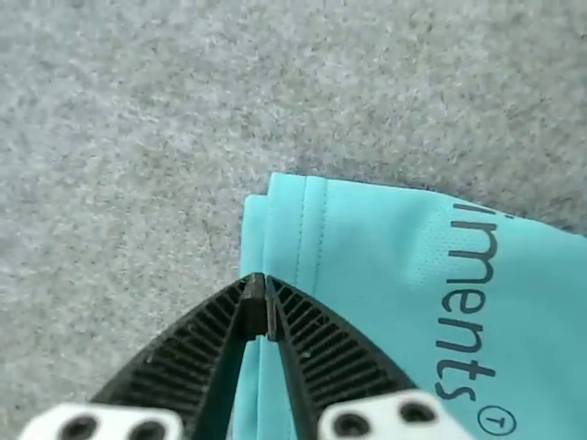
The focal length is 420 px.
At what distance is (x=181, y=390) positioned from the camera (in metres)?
0.08

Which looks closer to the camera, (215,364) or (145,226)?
(215,364)

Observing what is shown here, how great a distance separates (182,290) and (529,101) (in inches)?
5.18

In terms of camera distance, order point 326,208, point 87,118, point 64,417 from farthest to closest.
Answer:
point 87,118, point 326,208, point 64,417

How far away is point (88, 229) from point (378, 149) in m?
0.11

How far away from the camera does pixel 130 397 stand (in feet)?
0.27

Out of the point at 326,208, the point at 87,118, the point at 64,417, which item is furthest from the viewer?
the point at 87,118

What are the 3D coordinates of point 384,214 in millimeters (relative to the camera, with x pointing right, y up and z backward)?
(30, 0, -125)

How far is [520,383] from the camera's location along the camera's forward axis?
124 millimetres

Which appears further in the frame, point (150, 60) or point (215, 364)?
point (150, 60)

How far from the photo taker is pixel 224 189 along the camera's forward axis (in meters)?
0.15

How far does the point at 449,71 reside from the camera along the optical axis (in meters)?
0.13

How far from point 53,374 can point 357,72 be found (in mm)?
156

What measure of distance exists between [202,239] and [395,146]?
7.4cm

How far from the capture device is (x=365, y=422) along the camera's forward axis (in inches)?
2.86

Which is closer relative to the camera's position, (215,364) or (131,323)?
(215,364)

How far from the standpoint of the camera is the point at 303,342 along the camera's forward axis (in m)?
0.10

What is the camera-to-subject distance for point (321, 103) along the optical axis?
140mm

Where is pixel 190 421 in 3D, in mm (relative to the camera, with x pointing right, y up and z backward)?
(-17, -37, -75)

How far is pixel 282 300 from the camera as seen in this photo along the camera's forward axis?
0.12 metres

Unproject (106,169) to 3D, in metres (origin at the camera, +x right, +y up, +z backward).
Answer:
(-0.063, 0.016, -0.150)

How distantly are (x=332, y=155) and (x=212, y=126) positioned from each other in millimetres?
43

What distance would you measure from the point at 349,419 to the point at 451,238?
0.07 meters
